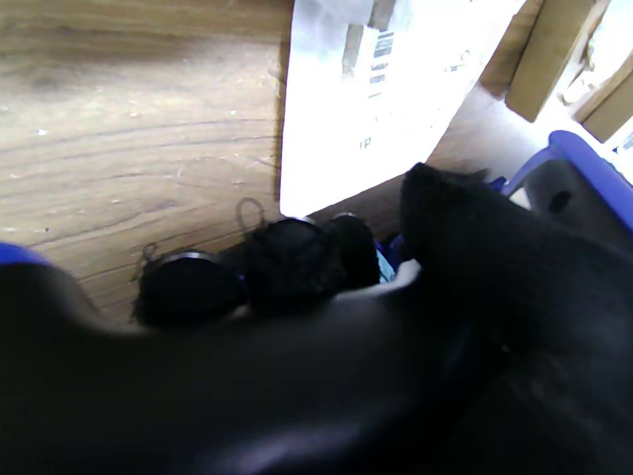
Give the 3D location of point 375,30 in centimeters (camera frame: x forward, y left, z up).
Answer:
(15.6, -2.6, 9.2)

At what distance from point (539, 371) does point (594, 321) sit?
0.015 meters

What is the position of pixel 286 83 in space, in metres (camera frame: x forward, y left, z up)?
(0.166, 0.013, 0.071)

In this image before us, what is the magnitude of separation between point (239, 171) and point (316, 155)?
0.139 ft

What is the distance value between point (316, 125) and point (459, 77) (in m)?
0.108

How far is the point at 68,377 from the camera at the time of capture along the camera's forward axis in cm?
5.8

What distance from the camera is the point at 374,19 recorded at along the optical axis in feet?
0.501

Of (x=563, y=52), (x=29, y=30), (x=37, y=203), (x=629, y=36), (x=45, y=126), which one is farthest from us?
(x=629, y=36)

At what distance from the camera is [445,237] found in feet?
0.281

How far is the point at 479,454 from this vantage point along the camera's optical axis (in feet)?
0.189

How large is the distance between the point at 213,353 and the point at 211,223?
0.157 meters

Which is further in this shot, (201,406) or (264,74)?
(264,74)

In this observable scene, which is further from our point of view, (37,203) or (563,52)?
(563,52)

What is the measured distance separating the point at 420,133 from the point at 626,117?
45.3 cm

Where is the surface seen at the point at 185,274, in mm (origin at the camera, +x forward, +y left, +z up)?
(90, 31, -9)

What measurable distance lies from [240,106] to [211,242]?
0.094 metres

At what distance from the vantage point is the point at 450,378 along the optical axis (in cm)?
7.2

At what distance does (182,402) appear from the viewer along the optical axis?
0.060m

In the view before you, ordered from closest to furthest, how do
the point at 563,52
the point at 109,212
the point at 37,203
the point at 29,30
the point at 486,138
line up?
the point at 29,30, the point at 37,203, the point at 109,212, the point at 563,52, the point at 486,138

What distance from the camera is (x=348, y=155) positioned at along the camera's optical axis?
0.213m

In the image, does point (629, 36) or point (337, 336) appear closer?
point (337, 336)

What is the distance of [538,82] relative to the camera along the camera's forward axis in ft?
0.859

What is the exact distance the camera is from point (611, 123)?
494mm
